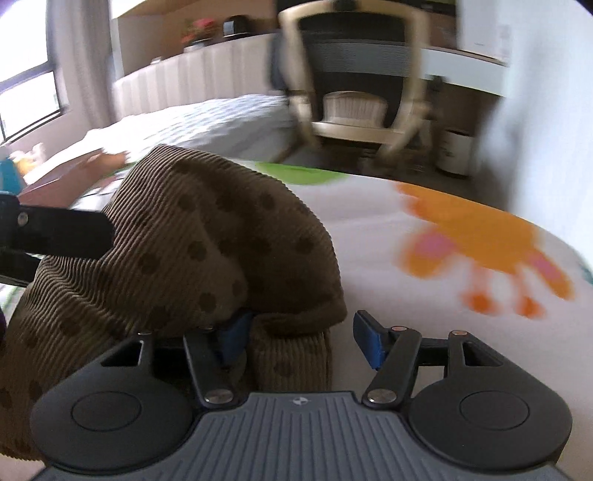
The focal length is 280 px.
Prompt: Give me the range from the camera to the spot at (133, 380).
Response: Roughly 0.056 metres.

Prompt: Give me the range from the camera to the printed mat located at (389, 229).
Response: Roughly 0.240 metres.

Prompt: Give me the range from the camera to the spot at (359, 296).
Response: Roughly 0.196 metres.

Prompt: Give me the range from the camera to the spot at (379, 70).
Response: Roughly 0.735 metres.

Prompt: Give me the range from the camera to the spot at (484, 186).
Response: Roughly 1.214 metres.

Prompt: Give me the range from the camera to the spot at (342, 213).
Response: Roughly 0.262 metres.

